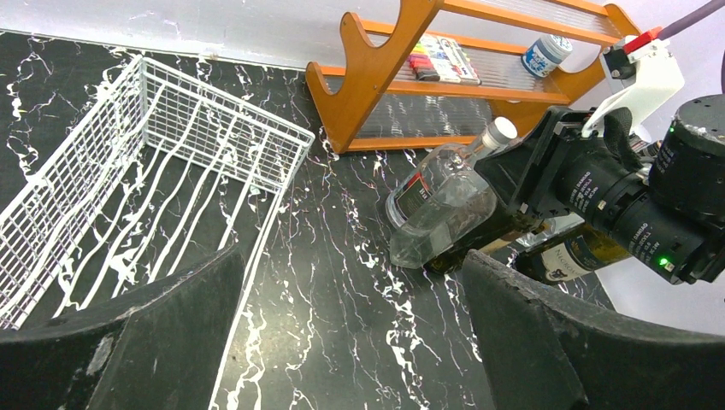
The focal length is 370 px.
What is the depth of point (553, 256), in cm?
59.7
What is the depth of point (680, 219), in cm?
23.9
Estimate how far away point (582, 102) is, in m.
0.82
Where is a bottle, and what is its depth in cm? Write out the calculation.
Pixel: (441, 202)
Edges: (425, 158), (477, 224)
Size in the image = sqrt((477 - 425)^2 + (224 - 158)^2) = 84 px
Physical size ≈ 11.5 cm
Depth = focal length * physical size / size in the image = 370 * 11.5 / 84 = 50.7 cm
